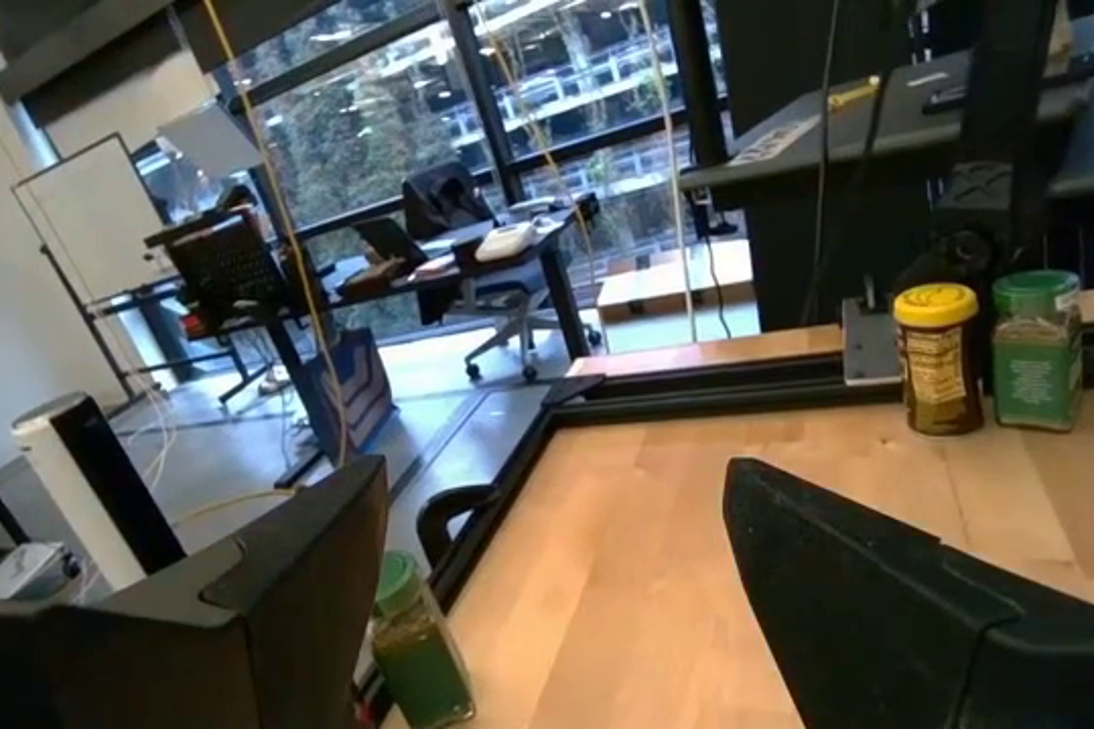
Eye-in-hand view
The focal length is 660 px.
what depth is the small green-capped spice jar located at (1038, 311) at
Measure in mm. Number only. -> 434
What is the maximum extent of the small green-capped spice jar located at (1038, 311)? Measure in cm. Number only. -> 11.1
